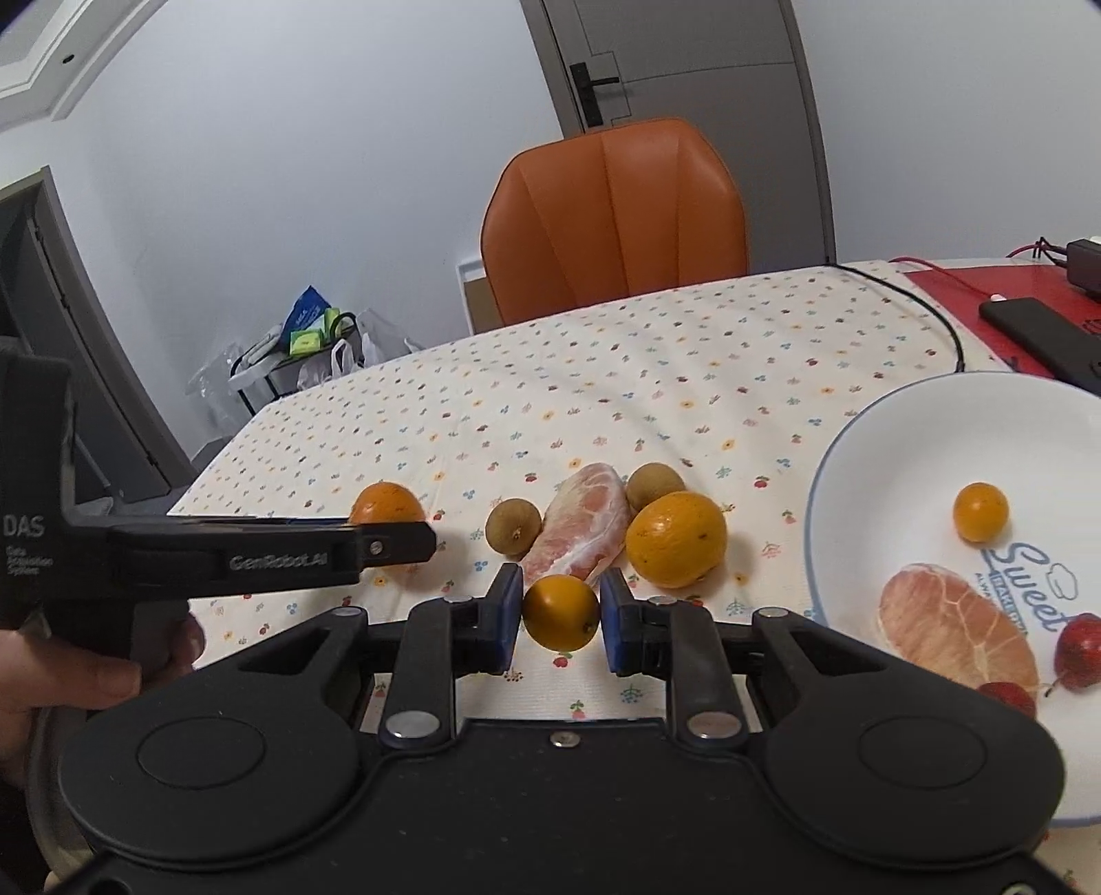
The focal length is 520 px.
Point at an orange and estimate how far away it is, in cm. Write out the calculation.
Location: (678, 535)
Endpoints: (633, 567), (721, 511)
Apparent size = √((721 - 633)² + (567 - 511)²) = 104 px
Physical size ≈ 4.0 cm
Distance from the camera = focal length · physical size / apparent size = 520 · 4.0 / 104 = 20.0 cm
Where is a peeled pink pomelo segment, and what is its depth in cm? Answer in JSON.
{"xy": [938, 623], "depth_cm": 12.6}
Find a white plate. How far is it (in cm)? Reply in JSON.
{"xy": [888, 480], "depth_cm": 18.3}
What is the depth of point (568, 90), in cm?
139.7
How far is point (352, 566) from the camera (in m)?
0.159
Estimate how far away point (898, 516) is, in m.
0.178
